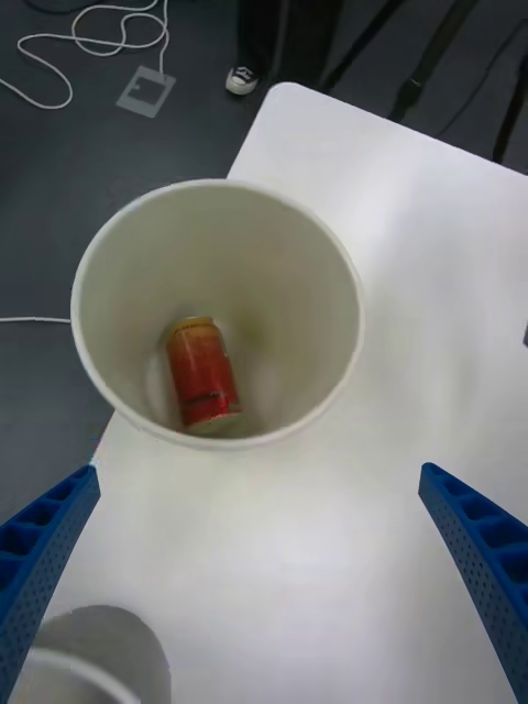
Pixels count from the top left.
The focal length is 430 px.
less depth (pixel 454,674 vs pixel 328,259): pixel 328,259
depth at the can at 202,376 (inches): 17.3
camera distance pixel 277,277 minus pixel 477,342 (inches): -7.3
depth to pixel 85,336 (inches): 11.2
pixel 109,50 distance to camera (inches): 68.2
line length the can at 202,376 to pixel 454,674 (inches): 16.7
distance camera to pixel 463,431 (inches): 22.2
